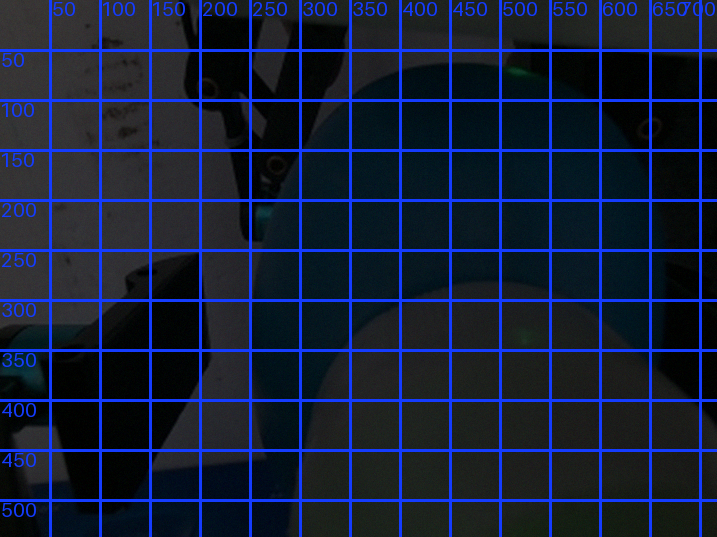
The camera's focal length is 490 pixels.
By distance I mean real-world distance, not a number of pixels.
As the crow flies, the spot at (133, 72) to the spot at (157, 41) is 2.2 centimetres.
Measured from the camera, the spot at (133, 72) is 26.3 centimetres away.
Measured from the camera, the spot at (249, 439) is 32.7 centimetres away.
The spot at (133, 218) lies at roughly 28.4 centimetres from the camera.
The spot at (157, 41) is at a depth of 25.9 centimetres.
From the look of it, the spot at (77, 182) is 27.7 centimetres from the camera.
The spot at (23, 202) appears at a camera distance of 28.0 centimetres.
